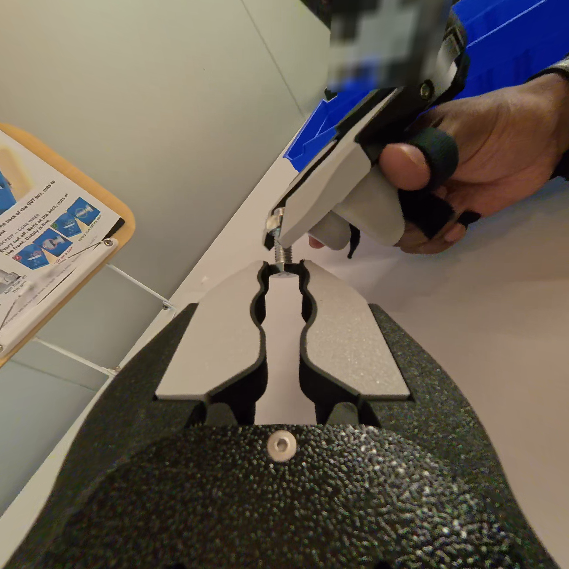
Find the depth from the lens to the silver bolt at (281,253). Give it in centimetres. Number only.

12.1

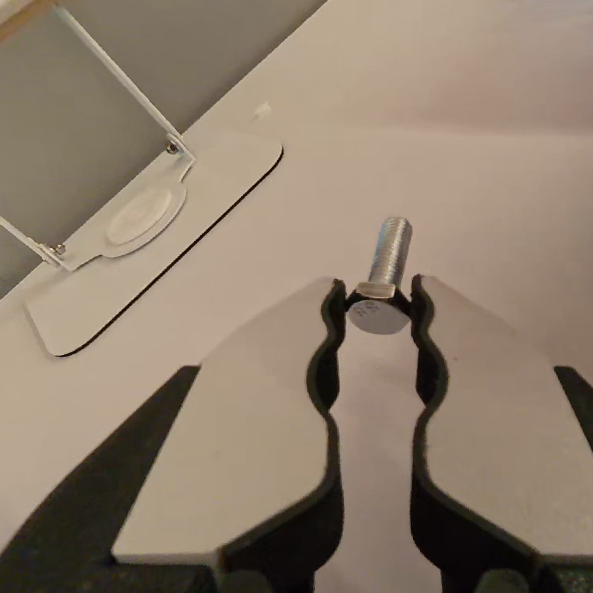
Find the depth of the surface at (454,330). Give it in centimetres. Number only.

10.0

